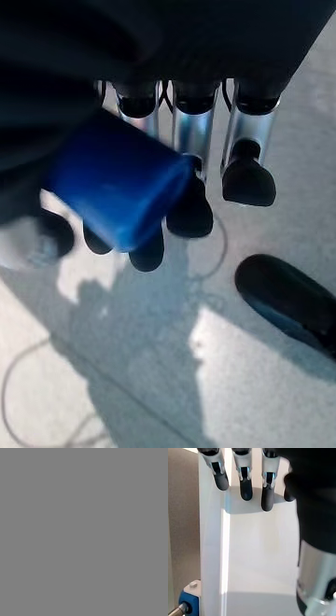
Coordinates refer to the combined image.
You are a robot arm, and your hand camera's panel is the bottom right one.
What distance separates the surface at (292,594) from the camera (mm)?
About 170 mm.
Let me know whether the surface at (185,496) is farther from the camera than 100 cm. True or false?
False.
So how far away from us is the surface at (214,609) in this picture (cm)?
About 21.4 cm.
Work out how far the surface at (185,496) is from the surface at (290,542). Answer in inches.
About 19.7 in.
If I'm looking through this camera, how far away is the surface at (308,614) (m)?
About 0.080 m.
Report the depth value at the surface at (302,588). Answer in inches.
About 3.0 in.
